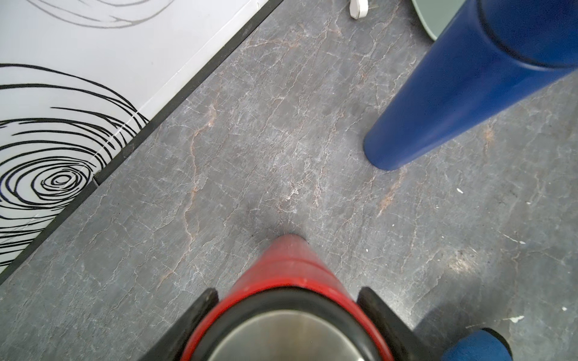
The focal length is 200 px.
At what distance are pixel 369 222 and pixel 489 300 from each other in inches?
6.39

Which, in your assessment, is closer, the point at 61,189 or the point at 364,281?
the point at 364,281

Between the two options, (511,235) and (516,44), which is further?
(511,235)

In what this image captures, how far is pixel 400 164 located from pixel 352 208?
79 millimetres

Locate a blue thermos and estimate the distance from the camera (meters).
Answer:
[438,103], 0.142 meters

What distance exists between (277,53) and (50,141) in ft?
1.092

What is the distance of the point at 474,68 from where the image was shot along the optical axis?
0.111 metres

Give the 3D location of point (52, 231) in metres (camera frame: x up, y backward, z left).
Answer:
(-0.071, -0.311, 0.364)

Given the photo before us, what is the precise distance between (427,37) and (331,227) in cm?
30.7

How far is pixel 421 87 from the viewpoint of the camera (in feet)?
0.494

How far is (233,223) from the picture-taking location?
286 mm

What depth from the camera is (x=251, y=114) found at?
31.0 centimetres

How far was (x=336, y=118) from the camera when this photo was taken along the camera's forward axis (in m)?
0.298

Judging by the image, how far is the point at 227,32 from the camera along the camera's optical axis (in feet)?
1.136

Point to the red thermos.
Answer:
[288, 265]

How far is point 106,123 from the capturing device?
301 millimetres

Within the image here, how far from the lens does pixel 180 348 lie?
0.063 meters

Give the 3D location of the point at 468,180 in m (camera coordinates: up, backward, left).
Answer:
(0.002, -0.269, -0.242)

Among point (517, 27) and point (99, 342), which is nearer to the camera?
point (517, 27)
